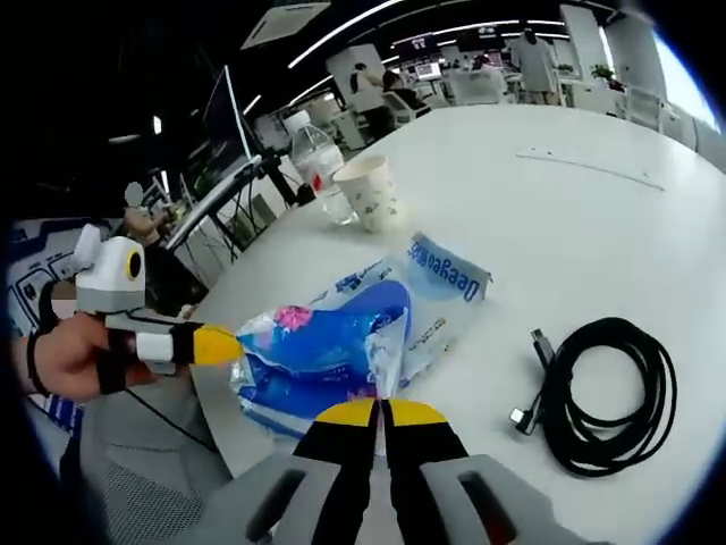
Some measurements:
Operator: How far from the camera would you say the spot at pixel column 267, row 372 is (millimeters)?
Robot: Around 160 mm.
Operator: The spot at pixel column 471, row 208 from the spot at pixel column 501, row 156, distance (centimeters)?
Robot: approx 17.8 cm
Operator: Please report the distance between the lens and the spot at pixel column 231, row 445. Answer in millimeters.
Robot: 163 mm or so.
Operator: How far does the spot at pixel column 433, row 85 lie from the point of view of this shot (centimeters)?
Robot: About 241.3 cm.
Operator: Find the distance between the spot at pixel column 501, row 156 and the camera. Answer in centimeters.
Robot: 32.5 cm, roughly.
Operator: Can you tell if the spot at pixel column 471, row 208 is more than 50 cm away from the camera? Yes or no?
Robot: No.
